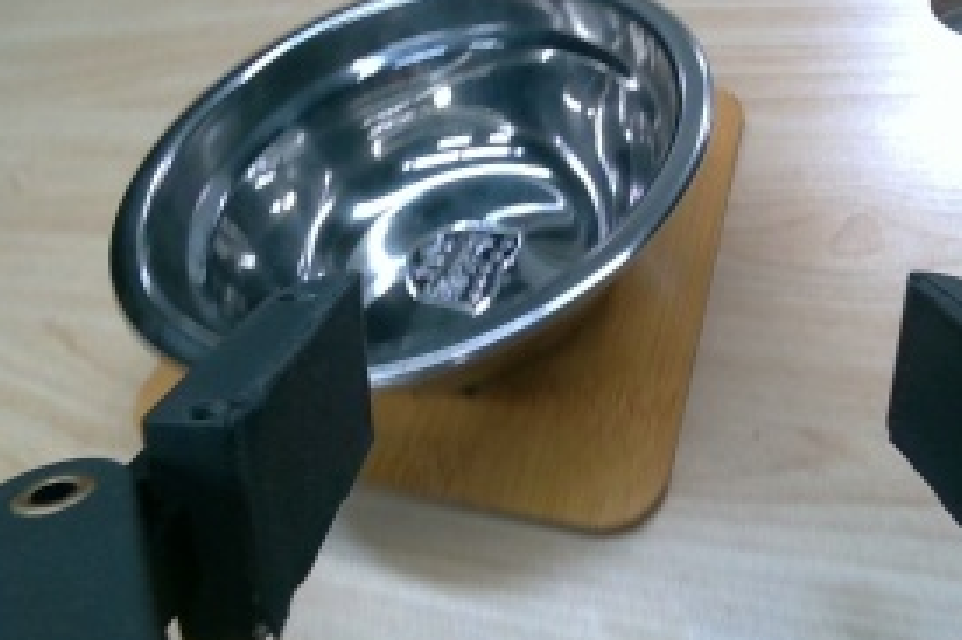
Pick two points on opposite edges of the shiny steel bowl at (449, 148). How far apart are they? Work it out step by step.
True span ≈ 12.8 cm
Edges: (113, 265), (708, 106)
Span in pixels = √((708 - 113)² + (265 - 106)²) = 616 px
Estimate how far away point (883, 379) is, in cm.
16.2
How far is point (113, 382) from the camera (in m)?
0.21
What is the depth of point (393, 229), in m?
0.21
